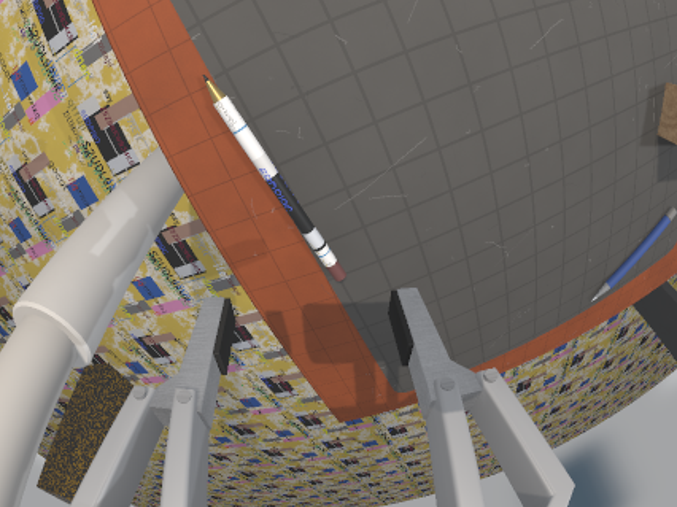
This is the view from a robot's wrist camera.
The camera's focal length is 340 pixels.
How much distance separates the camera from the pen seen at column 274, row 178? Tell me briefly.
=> Maybe 17.6 cm.
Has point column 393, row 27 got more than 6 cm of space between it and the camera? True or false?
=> True
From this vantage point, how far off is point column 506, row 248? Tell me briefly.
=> Its depth is about 23.5 cm.
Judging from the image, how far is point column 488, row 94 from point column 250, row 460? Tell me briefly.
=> They're about 248.1 cm apart.
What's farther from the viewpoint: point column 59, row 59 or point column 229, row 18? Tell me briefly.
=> Point column 59, row 59 is the more distant one.
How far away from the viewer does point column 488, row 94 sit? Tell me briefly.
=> Estimated at 16.7 cm.
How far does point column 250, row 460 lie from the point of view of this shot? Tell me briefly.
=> About 202.1 cm.
